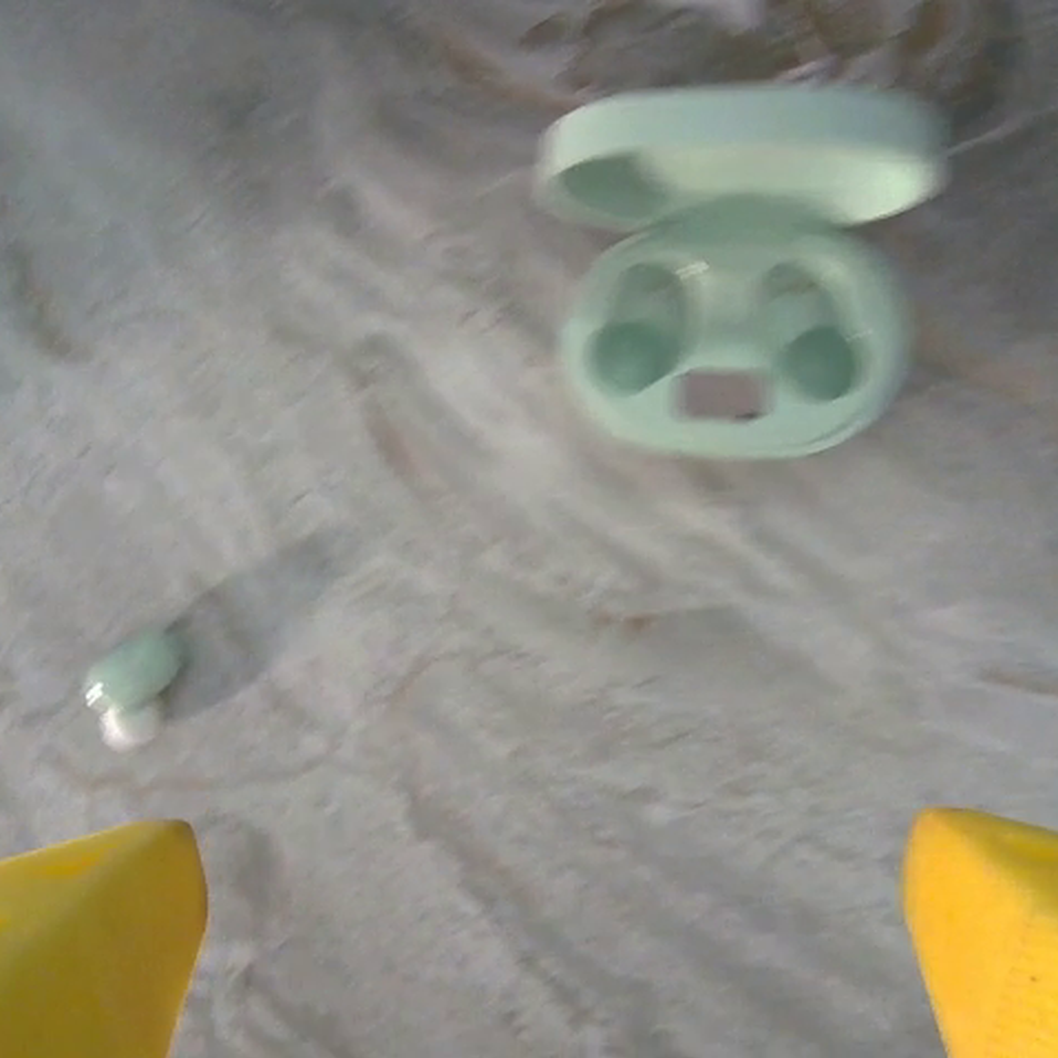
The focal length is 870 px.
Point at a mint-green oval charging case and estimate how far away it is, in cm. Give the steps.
Position in the image: (741, 330)
Edges: (742, 87), (742, 456)
Span in the image = 456 - 87 = 369 px
Physical span ~ 5.9 cm
Depth = focal length * physical span / span in the image = 870 * 5.9 / 369 = 13.9 cm
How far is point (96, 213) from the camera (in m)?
0.203
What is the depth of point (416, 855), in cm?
18.7
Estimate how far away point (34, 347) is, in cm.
20.8
